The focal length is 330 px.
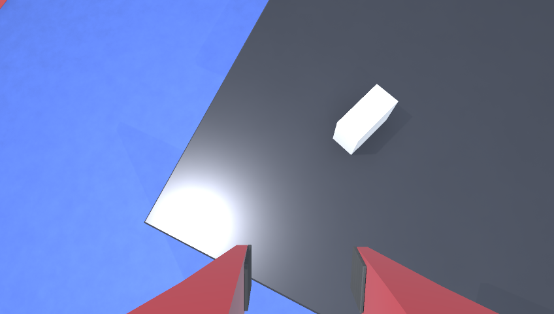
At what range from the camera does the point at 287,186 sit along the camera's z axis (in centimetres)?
38.5

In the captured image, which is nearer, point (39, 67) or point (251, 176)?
point (251, 176)

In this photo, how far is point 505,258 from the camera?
1.137ft

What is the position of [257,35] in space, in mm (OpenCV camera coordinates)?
(-26, -164, 444)

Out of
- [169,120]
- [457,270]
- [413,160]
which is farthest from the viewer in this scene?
[169,120]

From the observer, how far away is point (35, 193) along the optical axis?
1296 mm

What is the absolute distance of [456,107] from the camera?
0.395 metres

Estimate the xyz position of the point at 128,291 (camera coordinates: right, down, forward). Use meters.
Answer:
(-0.530, 0.478, 1.168)

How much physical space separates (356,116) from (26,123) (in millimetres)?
1546

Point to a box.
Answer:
[364,119]

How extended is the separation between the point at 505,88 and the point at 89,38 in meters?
1.623

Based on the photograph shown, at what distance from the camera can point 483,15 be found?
16.79 inches

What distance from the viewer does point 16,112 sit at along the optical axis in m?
1.403

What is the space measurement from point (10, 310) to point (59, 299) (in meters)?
0.180

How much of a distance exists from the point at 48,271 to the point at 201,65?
98.4 cm

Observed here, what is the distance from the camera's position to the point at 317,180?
384 mm

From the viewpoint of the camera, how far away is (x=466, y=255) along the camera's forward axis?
1.149 feet

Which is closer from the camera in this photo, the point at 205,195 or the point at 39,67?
the point at 205,195
